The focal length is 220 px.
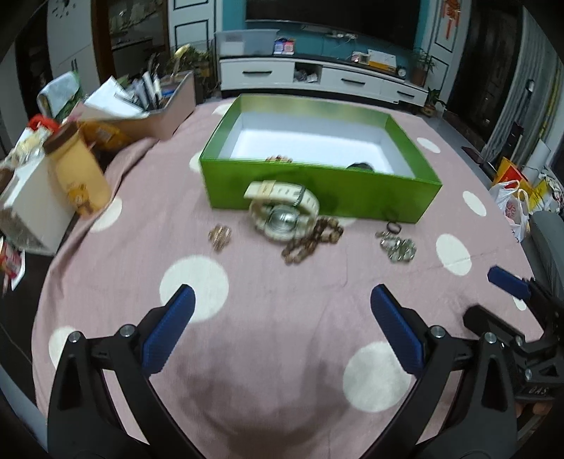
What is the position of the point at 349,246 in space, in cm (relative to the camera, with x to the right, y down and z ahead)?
(7.5, 2.6, 23.3)

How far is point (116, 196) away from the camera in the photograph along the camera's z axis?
26.0 centimetres

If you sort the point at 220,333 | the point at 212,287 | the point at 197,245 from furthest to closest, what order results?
the point at 197,245, the point at 212,287, the point at 220,333

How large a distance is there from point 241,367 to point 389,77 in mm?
2253

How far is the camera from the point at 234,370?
14.8cm

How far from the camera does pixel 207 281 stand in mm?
198

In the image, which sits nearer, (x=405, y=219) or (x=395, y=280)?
(x=395, y=280)

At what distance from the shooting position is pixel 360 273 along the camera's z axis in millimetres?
213

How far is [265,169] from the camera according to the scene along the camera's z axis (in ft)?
0.675

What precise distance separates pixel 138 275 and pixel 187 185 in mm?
142

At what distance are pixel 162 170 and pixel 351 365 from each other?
359 mm

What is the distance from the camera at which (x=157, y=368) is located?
0.058 meters

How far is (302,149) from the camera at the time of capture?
0.343 m

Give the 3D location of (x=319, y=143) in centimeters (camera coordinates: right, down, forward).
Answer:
(6.6, -14.0, 36.0)

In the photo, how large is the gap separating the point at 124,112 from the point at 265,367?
0.418 m

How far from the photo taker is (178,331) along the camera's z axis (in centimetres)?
8.5

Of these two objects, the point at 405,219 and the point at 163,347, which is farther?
the point at 405,219

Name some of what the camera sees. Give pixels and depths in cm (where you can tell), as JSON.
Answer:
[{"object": "open green box", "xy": [320, 195], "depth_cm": 23.0}, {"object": "brown bead bracelet", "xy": [312, 240]}, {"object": "TV cabinet", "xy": [317, 76], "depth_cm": 156.1}, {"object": "cream watch", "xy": [282, 212], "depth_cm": 23.3}, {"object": "white box", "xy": [34, 208]}, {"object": "yellow jar", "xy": [79, 170]}]
